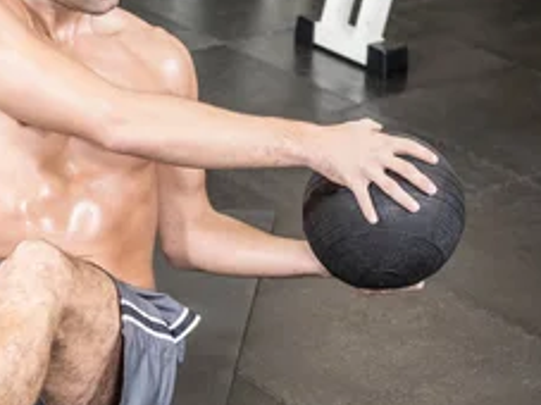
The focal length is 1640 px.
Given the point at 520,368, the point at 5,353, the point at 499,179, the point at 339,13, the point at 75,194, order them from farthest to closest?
the point at 339,13
the point at 499,179
the point at 520,368
the point at 75,194
the point at 5,353

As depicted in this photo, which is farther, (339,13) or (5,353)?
(339,13)

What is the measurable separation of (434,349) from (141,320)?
3.11ft

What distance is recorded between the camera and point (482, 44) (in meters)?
4.74

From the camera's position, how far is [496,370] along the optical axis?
3024mm

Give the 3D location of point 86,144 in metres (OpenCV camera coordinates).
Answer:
(-0.26, -0.08, 2.33)

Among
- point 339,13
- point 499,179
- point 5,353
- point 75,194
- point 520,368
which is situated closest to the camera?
point 5,353

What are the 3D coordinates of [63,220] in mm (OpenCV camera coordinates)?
(-298, 25, 2345)

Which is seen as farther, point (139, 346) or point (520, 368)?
point (520, 368)

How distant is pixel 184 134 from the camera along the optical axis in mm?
2078

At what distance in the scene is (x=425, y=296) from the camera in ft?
10.8

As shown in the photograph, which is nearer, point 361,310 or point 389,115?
point 361,310

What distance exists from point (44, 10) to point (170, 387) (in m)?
0.57

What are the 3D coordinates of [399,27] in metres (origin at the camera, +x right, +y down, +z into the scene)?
(0.37, -0.51, 4.84)

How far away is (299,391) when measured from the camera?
2894 millimetres

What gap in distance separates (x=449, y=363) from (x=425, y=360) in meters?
0.04

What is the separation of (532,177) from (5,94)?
1.99 metres

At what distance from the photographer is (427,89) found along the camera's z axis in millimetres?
4418

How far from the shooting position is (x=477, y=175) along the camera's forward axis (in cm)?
388

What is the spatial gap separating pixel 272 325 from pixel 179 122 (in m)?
1.11

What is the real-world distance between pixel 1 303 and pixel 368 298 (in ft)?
4.34

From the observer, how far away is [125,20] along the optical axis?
7.90ft

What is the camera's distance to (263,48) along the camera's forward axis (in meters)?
4.62
